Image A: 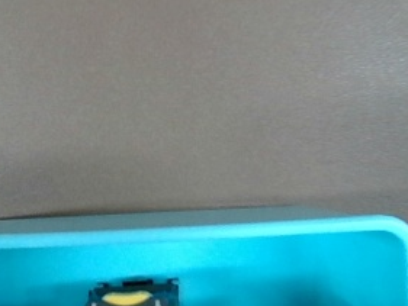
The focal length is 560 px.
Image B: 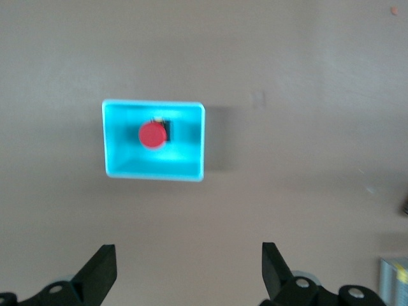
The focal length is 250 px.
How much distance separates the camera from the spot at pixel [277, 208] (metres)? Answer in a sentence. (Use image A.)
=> I'd estimate 0.200 meters.
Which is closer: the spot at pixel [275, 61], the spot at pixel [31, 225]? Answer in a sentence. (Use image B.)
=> The spot at pixel [275, 61] sits closer.
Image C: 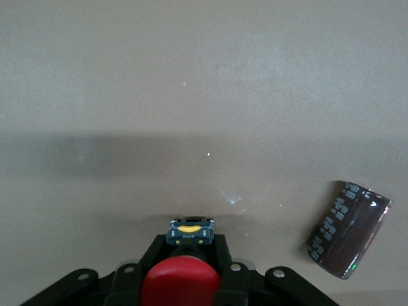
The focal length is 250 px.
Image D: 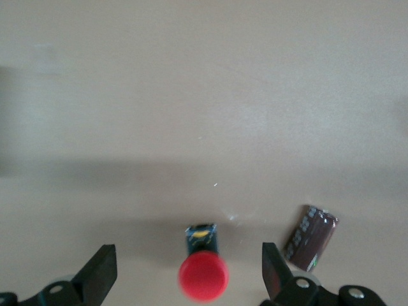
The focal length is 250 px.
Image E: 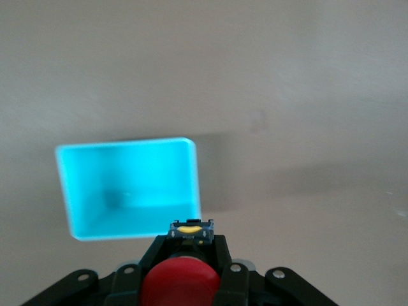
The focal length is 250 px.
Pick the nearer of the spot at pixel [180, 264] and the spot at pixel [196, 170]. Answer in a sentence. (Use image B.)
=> The spot at pixel [196, 170] is the nearer one.
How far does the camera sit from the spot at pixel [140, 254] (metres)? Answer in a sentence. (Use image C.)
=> It's 0.184 meters away.
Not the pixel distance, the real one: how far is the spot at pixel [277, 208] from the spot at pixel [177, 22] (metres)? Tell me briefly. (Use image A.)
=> Estimated: 0.074 meters.
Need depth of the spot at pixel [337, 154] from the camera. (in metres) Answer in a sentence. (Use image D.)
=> It's 0.258 meters away.
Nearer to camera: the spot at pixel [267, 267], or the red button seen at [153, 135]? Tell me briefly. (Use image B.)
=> The spot at pixel [267, 267], I think.
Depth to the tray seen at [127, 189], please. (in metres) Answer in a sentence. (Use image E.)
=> It's roughly 0.337 meters from the lens.
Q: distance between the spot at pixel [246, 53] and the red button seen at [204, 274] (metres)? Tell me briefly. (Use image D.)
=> ~0.208 meters
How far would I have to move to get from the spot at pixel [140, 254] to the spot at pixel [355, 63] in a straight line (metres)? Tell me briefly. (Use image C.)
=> ~0.206 meters
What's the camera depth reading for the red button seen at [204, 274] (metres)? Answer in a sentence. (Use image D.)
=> It's 0.185 meters away.
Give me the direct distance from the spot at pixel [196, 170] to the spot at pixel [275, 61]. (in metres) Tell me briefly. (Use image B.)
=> Roughly 0.209 meters.
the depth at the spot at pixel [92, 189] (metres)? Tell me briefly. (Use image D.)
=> 0.254 meters, roughly.
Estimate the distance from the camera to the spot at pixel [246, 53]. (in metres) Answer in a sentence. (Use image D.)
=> I'd say 0.249 meters.
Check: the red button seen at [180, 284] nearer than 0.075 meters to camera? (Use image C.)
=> nope
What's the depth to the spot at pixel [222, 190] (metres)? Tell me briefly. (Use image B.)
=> Roughly 0.432 meters from the viewpoint.
